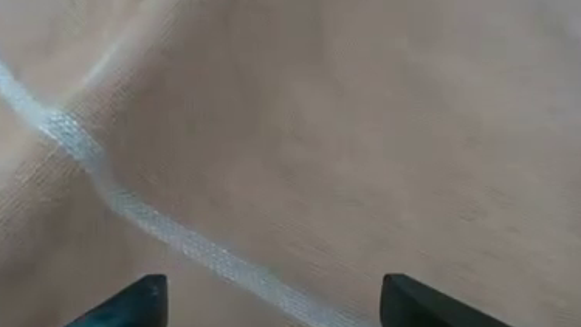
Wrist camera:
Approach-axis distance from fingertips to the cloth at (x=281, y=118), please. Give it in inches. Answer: 1.9
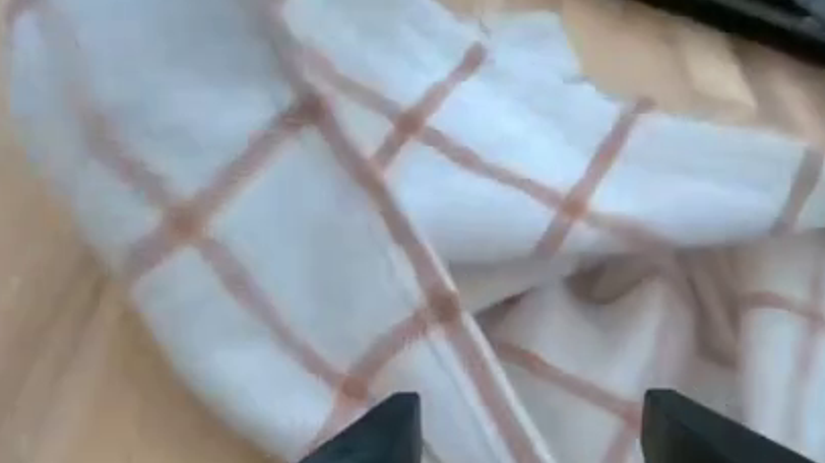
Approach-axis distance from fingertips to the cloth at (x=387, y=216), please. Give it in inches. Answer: 3.1
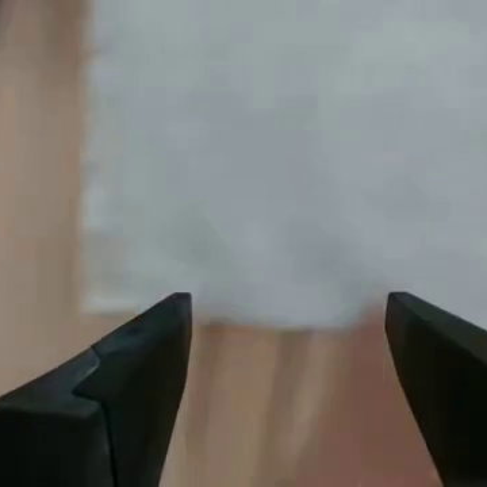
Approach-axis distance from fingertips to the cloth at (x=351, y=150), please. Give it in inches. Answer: 2.4
